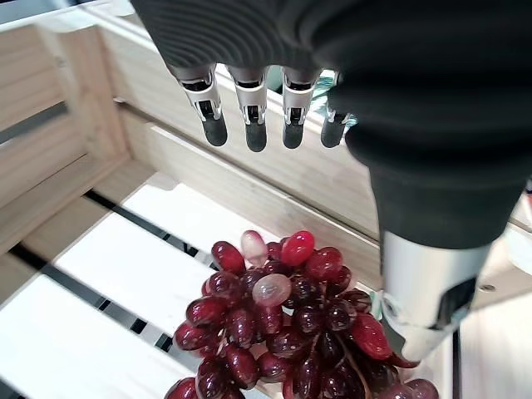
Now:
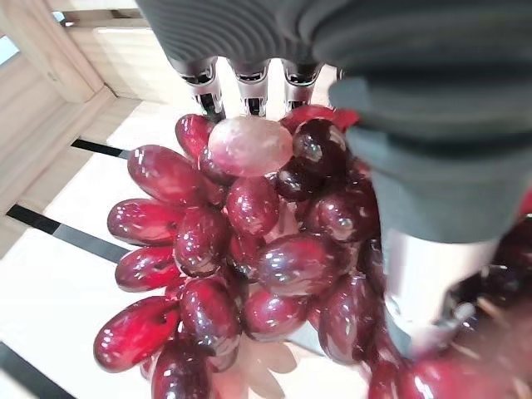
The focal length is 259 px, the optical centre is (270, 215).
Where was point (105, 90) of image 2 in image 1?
[126, 153]
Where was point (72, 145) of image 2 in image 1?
[85, 194]
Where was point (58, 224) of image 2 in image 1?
[68, 273]
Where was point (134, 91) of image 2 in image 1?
[153, 162]
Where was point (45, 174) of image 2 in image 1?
[56, 218]
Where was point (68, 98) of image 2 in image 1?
[96, 157]
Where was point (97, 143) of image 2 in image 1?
[110, 200]
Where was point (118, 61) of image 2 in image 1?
[151, 140]
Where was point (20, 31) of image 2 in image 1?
[83, 107]
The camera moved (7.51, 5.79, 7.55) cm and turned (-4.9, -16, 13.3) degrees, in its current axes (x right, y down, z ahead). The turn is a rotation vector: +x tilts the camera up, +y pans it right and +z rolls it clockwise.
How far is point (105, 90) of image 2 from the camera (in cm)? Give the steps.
Same point in image 1: (126, 153)
Lens distortion: small
With the camera's turn undone = (126, 153) rotated by (4.9, 16, -13.3) degrees = (196, 161)
Shift in x = 196 − 105 = 91 px
Pixels from centre = 196 − 270 = -74 px
Depth = (focal length × move right − pixels from centre × move ahead) ÷ shift = (259 × 7.51 − (-74) × 7.55) ÷ 91 = (1945.09 − (-558.7)) ÷ 91 = 2503.79 ÷ 91 = 27.5 cm
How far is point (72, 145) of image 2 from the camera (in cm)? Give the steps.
Same point in image 1: (85, 194)
Lens distortion: small
With the camera's turn undone = (85, 194) rotated by (4.9, 16, -13.3) degrees = (175, 206)
Shift in x = 175 − 72 = 103 px
Pixels from centre = 175 − 270 = -95 px
Depth = (focal length × move right − pixels from centre × move ahead) ÷ shift = (259 × 7.51 − (-95) × 7.55) ÷ 103 = (1945.09 − (-717.25)) ÷ 103 = 2662.34 ÷ 103 = 25.8 cm
